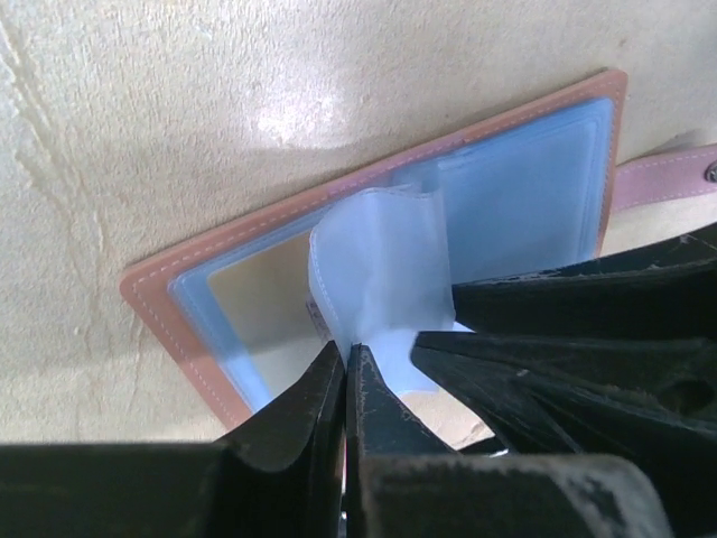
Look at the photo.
Would you say the surface at (575,56) lies more than 6.7cm from where the camera is? Answer yes or no. Yes
Would you say the surface at (281,215) lies more than 30cm from where the camera is? Answer yes or no. No
Would you say the surface at (221,49) lies more than 4.9cm from where the camera is? Answer yes or no. Yes
Would you say the surface at (360,58) lies more than 7.3cm from where the camera is? Answer yes or no. Yes
Would you say the surface at (25,313) lies more than 5.4cm from where the camera is? Answer yes or no. Yes
Would you say the surface at (22,316) lies more than 5cm from where the camera is? Answer yes or no. Yes
